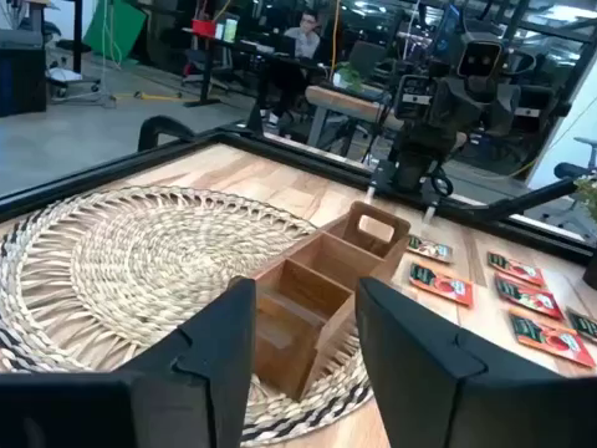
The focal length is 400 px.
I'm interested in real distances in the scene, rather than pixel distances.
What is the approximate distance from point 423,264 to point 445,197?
0.271 m

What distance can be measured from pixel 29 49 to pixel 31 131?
65.9 cm

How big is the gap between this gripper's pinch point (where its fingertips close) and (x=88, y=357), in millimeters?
216

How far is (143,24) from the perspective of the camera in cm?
453.2

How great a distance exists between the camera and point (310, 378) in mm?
275

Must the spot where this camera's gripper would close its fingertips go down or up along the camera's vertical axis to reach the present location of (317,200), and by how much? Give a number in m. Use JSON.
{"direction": "up", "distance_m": 0.056}

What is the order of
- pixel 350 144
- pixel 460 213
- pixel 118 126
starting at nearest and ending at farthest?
pixel 460 213
pixel 350 144
pixel 118 126

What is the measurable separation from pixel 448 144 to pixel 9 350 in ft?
2.094

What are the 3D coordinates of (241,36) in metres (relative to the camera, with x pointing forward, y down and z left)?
(4.224, -1.976, 0.602)

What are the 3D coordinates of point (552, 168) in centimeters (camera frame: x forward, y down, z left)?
(412.3, -54.7, -250.3)

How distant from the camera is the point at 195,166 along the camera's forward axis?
0.641 metres

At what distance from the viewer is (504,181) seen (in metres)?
3.764

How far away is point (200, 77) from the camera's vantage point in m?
4.971

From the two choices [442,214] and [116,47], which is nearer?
[442,214]

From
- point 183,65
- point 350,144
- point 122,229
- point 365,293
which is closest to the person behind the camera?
point 365,293

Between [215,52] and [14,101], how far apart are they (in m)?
2.460

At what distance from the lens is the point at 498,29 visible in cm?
55.4

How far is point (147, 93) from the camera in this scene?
4.455m

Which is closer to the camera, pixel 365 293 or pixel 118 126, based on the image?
pixel 365 293

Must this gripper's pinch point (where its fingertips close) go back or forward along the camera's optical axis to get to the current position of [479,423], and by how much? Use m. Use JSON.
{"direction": "back", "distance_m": 0.054}

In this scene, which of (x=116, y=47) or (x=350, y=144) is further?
(x=116, y=47)

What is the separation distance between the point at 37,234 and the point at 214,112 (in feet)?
14.102

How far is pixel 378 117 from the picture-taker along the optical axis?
201.7 cm

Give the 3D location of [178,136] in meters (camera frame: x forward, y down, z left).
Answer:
(0.680, -0.151, 0.206)

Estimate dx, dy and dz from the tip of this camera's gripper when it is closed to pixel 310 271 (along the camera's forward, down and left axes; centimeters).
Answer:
(23.1, 2.0, -0.7)

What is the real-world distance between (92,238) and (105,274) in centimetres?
6.1

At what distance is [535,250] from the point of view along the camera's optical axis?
2.265 ft
